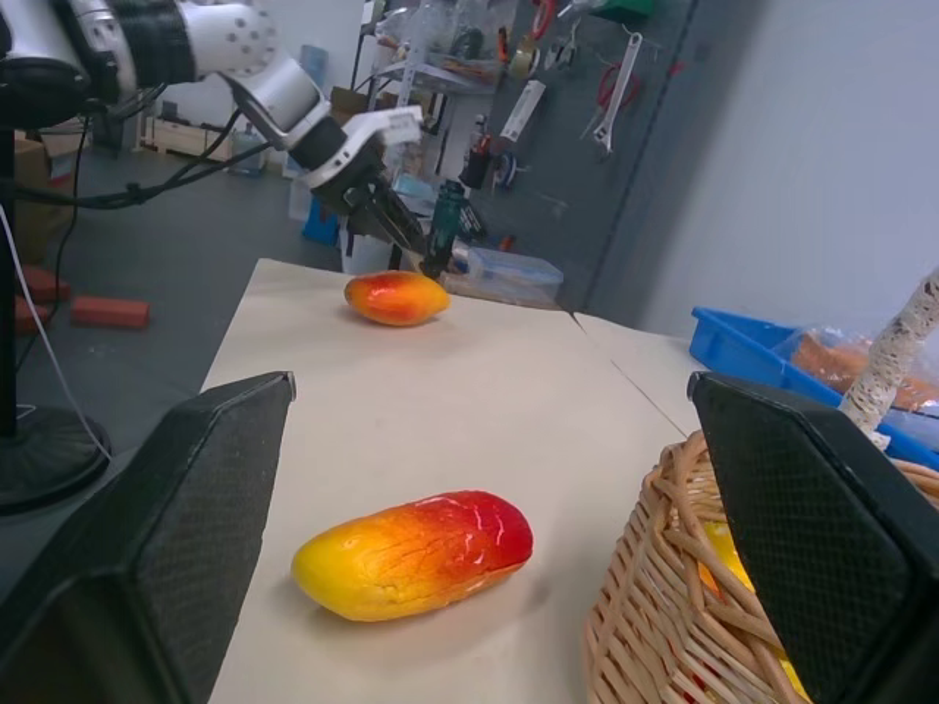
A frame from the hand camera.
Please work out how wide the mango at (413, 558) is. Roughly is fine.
5 cm
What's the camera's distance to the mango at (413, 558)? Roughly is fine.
24 cm
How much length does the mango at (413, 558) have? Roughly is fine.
11 cm
